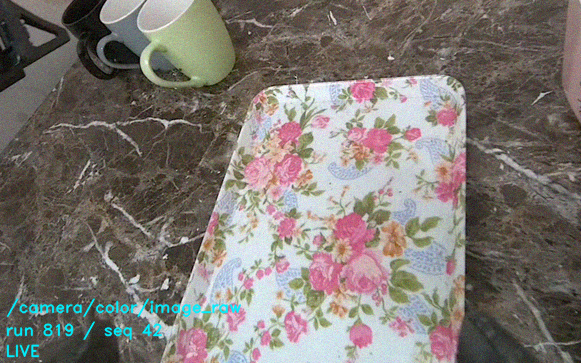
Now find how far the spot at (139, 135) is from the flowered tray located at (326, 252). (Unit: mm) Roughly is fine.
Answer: 299 mm
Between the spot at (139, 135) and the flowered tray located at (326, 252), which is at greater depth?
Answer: the spot at (139, 135)
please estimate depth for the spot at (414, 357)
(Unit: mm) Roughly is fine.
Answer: 264 mm
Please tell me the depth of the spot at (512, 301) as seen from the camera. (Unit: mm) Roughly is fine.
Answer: 257 mm
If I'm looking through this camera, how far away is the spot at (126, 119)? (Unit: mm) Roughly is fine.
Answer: 517 mm
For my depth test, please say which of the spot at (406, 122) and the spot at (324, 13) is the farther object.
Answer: the spot at (324, 13)
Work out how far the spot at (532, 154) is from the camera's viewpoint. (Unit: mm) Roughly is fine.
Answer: 287 mm
